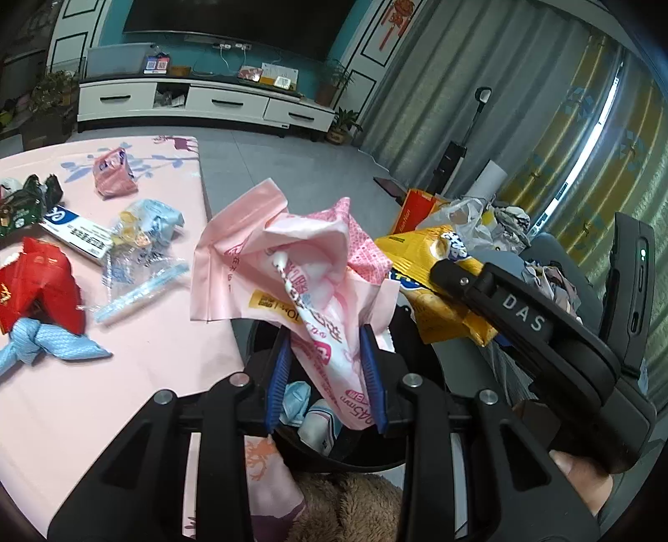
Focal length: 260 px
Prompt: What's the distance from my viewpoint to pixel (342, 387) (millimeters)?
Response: 100 millimetres

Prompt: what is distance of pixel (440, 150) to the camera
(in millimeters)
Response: 1881 millimetres

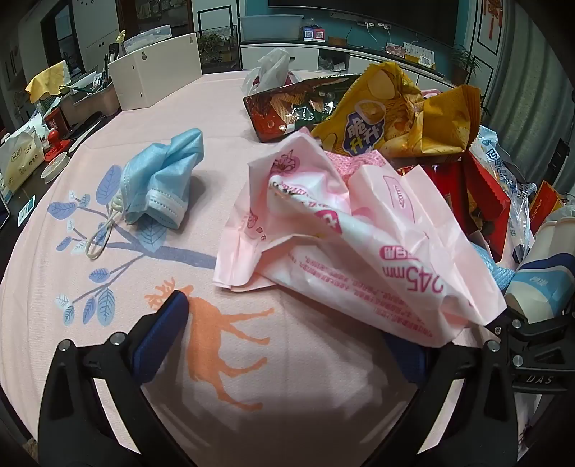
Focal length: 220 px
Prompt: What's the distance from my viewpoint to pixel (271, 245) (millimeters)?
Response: 106 millimetres

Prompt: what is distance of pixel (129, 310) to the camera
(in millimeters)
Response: 115 millimetres

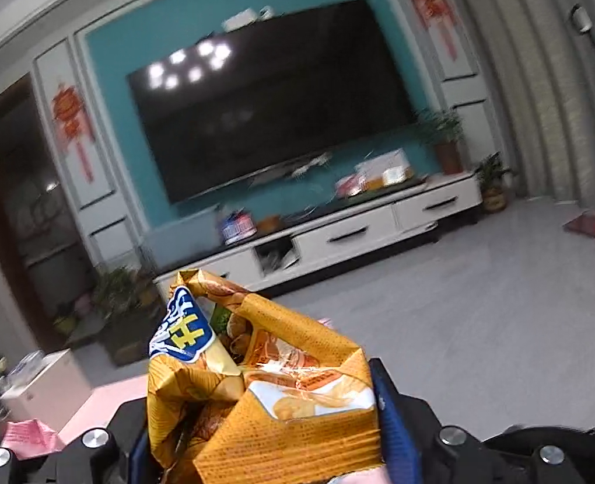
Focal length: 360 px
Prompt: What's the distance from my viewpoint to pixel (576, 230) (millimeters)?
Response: 1474 millimetres

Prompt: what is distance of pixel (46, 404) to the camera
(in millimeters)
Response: 549 millimetres

